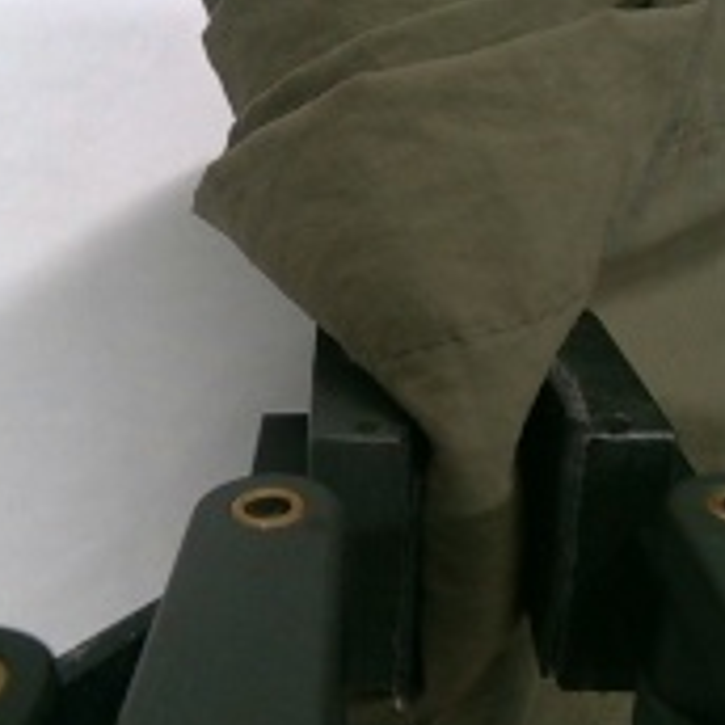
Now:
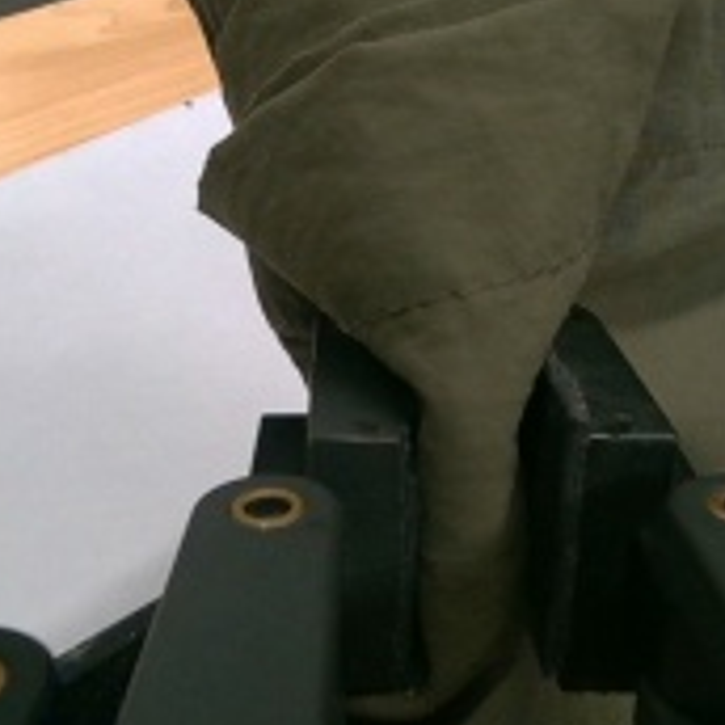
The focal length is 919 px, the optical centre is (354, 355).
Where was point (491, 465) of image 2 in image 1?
moved
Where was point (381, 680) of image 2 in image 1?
on the gripper
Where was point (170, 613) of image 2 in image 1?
on the gripper
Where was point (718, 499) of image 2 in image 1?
on the gripper
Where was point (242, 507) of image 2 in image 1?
on the gripper
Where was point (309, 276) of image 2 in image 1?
on the gripper
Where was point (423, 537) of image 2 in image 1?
on the gripper
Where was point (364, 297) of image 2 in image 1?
on the gripper
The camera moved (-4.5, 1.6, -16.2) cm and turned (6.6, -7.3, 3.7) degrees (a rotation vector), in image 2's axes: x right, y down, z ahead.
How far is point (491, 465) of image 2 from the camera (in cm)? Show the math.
Match in image 1: it moved, so can't triangulate
Estimated depth ≈ 8.7 cm
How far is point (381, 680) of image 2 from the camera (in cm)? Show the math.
Match in image 1: it moves with the camera, so can't triangulate
Estimated depth ≈ 8.2 cm
